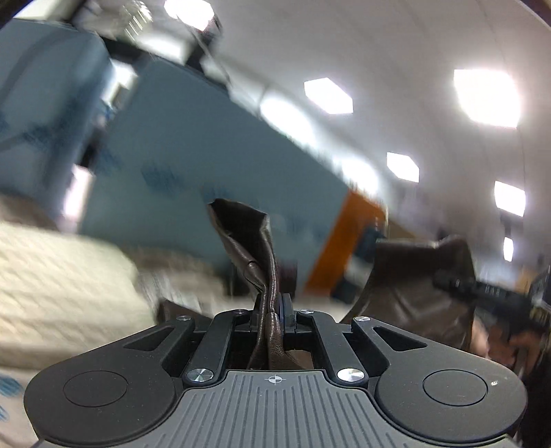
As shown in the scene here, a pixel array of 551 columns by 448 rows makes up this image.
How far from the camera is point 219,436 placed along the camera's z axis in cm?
3.9

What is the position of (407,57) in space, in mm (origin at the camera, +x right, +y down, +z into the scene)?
(1183, -1606, 1673)

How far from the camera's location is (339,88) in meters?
2.925

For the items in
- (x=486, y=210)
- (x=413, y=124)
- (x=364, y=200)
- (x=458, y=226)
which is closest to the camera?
(x=364, y=200)

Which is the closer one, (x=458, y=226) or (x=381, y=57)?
(x=381, y=57)

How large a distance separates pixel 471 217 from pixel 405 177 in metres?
1.843

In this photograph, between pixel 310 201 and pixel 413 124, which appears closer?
pixel 310 201

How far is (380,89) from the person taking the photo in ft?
8.057

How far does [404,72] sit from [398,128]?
135.6cm

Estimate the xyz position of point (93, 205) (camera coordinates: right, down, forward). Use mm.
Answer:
(-200, -32, 227)

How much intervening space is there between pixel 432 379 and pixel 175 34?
1.417 feet

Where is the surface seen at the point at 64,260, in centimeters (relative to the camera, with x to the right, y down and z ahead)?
(-17.3, 2.0, 15.5)

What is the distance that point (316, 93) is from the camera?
3371 millimetres

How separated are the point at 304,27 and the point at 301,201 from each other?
248.5 centimetres

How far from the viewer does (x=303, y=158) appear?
0.404m

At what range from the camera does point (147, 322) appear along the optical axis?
0.540 ft

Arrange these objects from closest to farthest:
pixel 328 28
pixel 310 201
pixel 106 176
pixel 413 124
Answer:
pixel 106 176
pixel 310 201
pixel 328 28
pixel 413 124

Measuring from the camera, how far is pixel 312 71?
2.766 meters

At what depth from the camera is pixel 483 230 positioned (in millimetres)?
4508

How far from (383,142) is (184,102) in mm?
4417

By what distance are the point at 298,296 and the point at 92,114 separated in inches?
19.95

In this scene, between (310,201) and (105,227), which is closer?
(105,227)

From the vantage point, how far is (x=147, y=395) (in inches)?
1.90
